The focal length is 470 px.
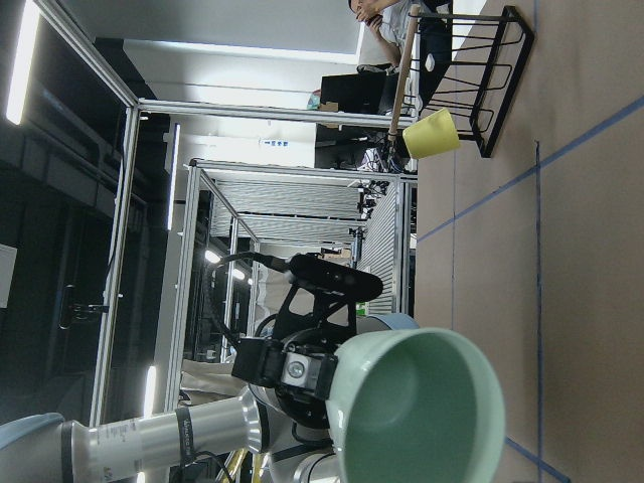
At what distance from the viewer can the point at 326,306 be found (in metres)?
0.411

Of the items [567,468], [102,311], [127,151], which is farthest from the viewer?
[127,151]

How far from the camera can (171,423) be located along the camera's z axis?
61.7cm

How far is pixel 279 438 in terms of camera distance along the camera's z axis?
2.130 feet

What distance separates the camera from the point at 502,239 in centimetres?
77.5

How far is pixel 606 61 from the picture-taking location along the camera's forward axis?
0.511 meters

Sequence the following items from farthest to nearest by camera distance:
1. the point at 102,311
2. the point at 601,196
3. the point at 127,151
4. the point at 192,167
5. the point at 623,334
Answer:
1. the point at 192,167
2. the point at 127,151
3. the point at 102,311
4. the point at 601,196
5. the point at 623,334

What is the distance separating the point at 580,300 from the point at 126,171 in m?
1.323

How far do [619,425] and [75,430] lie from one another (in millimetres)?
607

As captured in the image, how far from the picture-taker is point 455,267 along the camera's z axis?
1033mm

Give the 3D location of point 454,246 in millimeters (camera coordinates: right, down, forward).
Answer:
(296, 14, 1050)

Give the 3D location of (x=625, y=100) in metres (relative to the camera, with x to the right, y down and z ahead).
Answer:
(0.309, -0.143, 0.474)

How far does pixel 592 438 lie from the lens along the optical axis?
1.639 ft

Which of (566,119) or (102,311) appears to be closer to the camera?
(566,119)

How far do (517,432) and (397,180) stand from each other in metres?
1.557

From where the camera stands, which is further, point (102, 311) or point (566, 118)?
point (102, 311)

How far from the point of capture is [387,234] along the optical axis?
231.0 cm

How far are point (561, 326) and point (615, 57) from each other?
31.3 centimetres

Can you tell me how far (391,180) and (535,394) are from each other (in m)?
1.587

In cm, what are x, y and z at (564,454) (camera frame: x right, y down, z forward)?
(28.8, 25.6, 55.4)

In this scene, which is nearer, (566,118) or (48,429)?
(48,429)

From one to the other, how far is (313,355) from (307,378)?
0.054 feet

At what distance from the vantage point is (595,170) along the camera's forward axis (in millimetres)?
522
